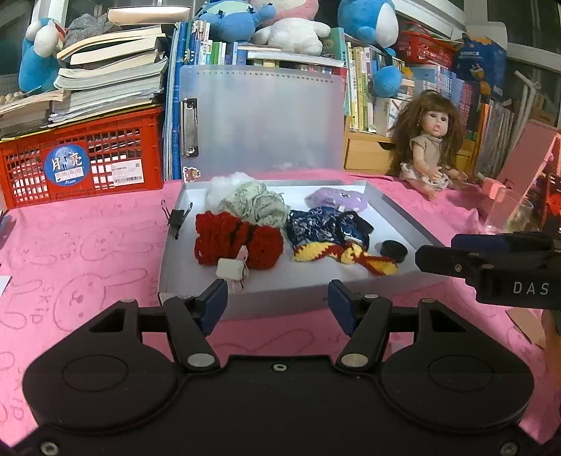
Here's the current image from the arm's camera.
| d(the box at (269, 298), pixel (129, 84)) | 15.1 in |
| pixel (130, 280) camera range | 9.0 in |
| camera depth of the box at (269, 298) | 7.7 in |
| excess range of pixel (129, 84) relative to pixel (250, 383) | 10.8 in |
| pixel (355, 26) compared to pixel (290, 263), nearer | pixel (290, 263) |
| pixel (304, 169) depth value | 20.1 in |
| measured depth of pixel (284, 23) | 18.0 in |
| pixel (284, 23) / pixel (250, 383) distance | 24.5 in |
